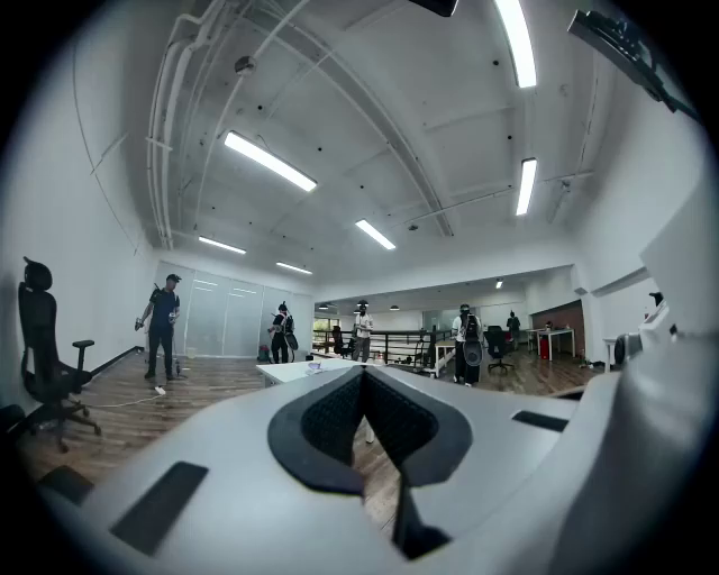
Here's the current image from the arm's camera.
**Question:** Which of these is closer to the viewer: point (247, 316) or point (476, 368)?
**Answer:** point (476, 368)

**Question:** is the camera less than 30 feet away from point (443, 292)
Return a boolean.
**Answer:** true

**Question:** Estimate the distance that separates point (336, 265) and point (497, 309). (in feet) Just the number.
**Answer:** 19.1

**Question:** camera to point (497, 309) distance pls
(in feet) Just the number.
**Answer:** 15.6

